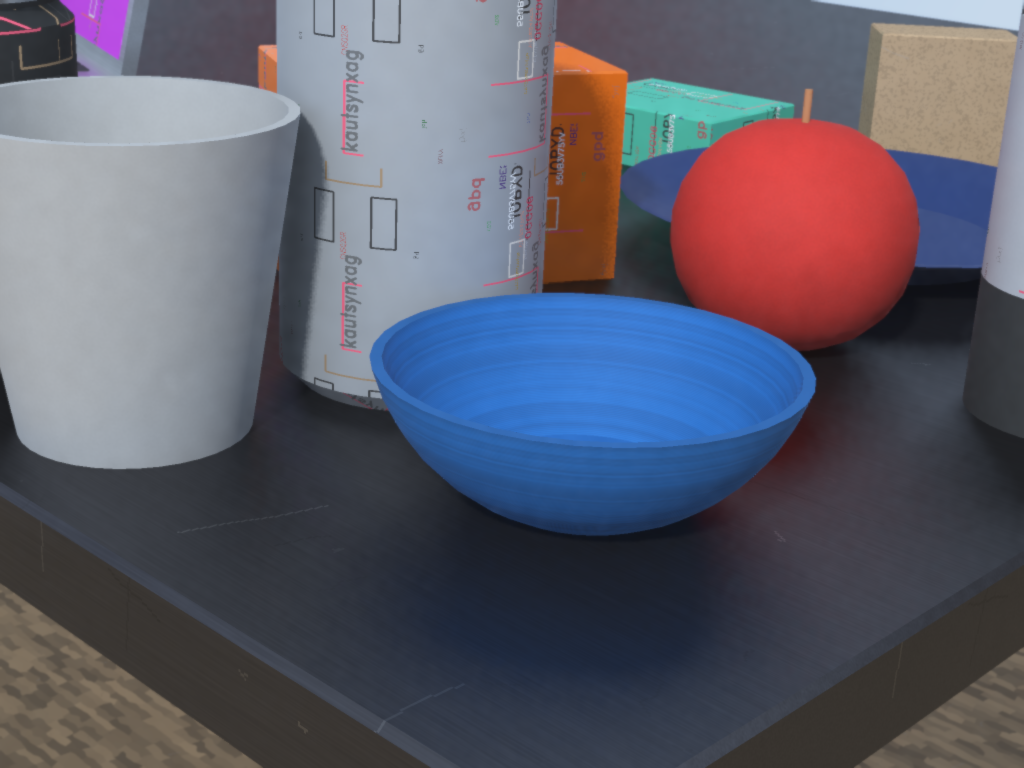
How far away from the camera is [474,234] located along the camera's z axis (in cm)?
43.3

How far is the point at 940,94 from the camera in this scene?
0.734 metres

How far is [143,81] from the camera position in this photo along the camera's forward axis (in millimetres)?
446

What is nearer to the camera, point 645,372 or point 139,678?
point 139,678

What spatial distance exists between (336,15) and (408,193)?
0.163 feet

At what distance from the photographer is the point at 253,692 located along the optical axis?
1.091 ft

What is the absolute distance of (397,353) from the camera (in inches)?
15.97

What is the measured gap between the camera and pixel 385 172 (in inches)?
16.64

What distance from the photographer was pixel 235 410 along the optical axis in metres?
0.420

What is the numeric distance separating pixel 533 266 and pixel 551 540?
0.104m

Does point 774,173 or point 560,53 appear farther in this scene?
point 560,53

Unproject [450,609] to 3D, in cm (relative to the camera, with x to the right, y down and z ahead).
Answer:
(-1.3, 4.9, 34.7)

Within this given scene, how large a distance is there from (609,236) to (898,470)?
0.179 m

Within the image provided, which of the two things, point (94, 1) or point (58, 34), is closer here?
point (58, 34)

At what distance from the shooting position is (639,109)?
0.743 metres

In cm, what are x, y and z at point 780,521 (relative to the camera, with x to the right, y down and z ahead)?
(6.7, 3.4, 39.6)

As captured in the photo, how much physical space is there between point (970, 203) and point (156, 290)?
1.350 ft

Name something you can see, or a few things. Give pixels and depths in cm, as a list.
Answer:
- box (937, 90): 73.4 cm
- cup (138, 262): 38.1 cm
